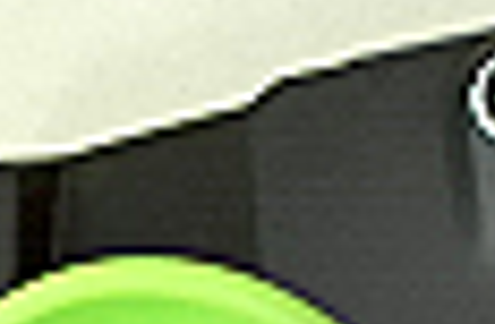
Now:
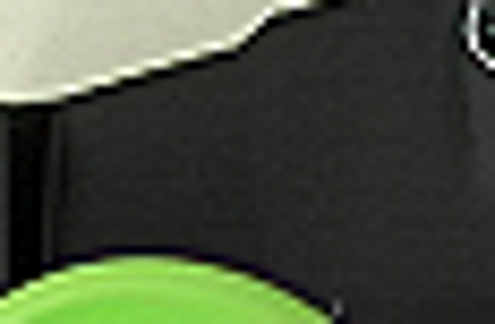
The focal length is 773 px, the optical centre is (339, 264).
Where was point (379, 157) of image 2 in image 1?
[386, 221]
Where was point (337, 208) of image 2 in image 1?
[342, 272]
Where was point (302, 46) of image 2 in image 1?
[311, 109]
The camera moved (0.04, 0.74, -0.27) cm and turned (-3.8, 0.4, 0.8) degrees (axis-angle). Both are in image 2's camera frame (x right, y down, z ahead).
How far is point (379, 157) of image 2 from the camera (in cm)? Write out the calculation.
In image 1: (386, 221)
Lens distortion: small
With the camera's turn undone = (386, 221) rotated by (3.8, -0.4, -0.8) degrees = (380, 169)
Parallax in y = 169 - 157 = 12 px
Pixels from centre = 169 - 264 = -95 px
Depth = (focal length * move down - pixels from centre * move ahead) / parallax = (773 * 0.74 - (-95) * (-0.27)) / 12 = (572.02 - 25.65) / 12 = 546.37 / 12 = 45.5 cm
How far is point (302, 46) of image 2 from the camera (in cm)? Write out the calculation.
In image 1: (311, 109)
Lens distortion: small
With the camera's turn undone = (311, 109) rotated by (3.8, -0.4, -0.8) degrees = (303, 55)
Parallax in y = 55 - 46 = 9 px, too small to triangulate
Estimated depth ≈ 48.3 cm
